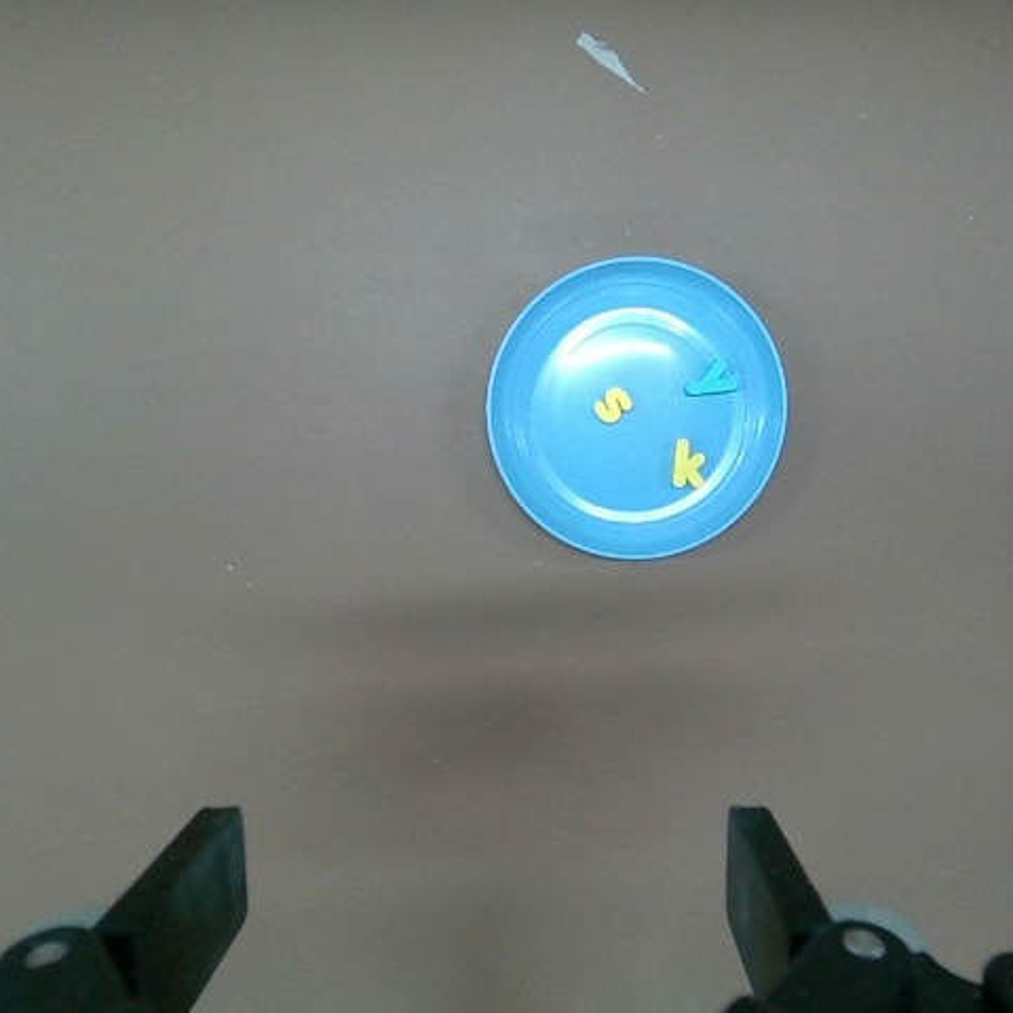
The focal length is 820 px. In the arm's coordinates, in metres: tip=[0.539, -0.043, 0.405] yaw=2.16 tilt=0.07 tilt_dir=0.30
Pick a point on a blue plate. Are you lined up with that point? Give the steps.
Blue plate: pixel (556, 454)
Going straight down, the gripper lands at: (536, 521)
Gap right in the picture ≈ 0.014 m
Gap up in the picture ≈ 0.043 m
Picture right, in the arm's axes = (cos(yaw), sin(yaw)) = (cos(2.16), sin(2.16)) = (-0.556, 0.831)
Picture up, in the arm's axes = (-sin(yaw), cos(yaw)) = (-0.831, -0.556)
Move = gap right × picture right + gap up × picture up = 0.014 × (-0.556, 0.831) + 0.043 × (-0.831, -0.556) = (-0.044, -0.012) m
Goal = tip + move = (0.539, -0.043) + (-0.044, -0.012) = (0.495, -0.055) m
Distance to move = √((-0.044)² + (-0.012)²) = 0.046 m
Lined up (within 0.02 m)? 0.046 ≥ 0.02, so no
